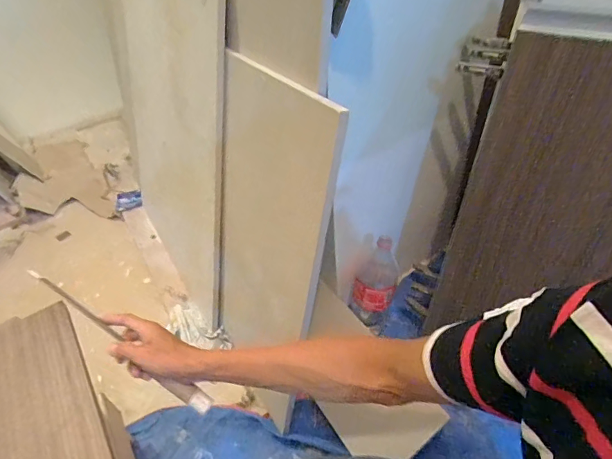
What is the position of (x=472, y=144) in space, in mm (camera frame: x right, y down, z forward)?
(406, -209, 963)

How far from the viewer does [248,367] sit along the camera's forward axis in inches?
19.45

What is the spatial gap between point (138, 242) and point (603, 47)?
1332 millimetres

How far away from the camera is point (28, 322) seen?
55.4 centimetres

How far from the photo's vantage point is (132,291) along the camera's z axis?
1211 millimetres

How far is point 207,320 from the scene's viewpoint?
1.05 m

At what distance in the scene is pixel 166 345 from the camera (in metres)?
0.51

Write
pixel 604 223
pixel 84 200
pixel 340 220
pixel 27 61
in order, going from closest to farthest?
pixel 604 223, pixel 340 220, pixel 84 200, pixel 27 61

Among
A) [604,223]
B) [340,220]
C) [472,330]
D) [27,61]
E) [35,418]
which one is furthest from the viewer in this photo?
[27,61]

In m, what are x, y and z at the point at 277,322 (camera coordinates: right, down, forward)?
(-0.052, 0.170, 0.712)

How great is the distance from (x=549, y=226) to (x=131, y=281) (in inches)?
44.91

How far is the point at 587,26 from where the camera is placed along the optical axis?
2.009ft

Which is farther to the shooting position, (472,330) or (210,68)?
(210,68)

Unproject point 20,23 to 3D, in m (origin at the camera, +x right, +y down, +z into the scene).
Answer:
(-1.276, -0.922, 1.702)

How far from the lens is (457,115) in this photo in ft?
2.83

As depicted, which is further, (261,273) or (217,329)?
(217,329)

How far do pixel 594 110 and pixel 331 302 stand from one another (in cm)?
61.9

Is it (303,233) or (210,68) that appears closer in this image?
(303,233)

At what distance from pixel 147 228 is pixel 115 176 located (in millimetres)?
513

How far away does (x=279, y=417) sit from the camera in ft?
2.74

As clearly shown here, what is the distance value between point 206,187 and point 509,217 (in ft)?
1.99

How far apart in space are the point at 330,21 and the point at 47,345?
0.58 meters

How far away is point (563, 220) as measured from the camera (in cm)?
67.3
